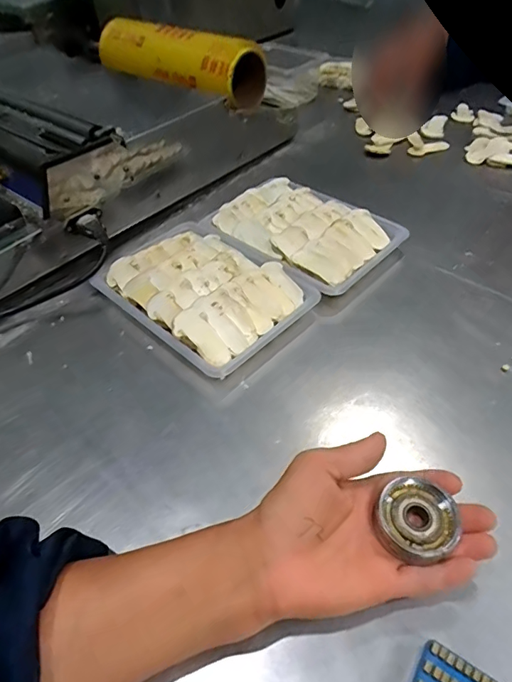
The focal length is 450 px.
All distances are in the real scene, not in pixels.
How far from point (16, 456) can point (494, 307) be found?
464 mm

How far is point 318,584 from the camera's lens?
0.25 meters

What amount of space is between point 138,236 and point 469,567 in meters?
0.49

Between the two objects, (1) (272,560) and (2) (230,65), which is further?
(2) (230,65)

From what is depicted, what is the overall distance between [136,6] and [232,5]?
1.574 ft

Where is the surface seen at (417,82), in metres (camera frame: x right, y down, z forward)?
(0.273, -0.438, 0.760)

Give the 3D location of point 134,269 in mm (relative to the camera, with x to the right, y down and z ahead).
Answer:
(-128, -75, 475)

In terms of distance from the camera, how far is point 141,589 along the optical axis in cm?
24.3

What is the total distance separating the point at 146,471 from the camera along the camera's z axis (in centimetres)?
35.0

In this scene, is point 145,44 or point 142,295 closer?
point 142,295

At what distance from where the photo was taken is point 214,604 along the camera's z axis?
242 millimetres

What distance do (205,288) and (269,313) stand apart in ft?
0.23

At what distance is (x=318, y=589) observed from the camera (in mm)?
246

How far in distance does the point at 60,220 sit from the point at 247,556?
1.406 ft

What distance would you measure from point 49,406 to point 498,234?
1.720 ft

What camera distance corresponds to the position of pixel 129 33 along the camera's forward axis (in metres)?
0.79

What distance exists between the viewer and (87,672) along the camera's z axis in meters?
0.23

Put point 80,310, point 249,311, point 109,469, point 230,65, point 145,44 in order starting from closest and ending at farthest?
1. point 109,469
2. point 249,311
3. point 80,310
4. point 230,65
5. point 145,44

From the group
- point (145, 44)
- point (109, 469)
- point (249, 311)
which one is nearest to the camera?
point (109, 469)

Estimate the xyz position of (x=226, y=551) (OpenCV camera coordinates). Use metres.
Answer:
(-0.017, 0.118, 0.251)

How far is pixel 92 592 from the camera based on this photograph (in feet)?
0.79

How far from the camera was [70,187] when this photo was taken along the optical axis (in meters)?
0.58
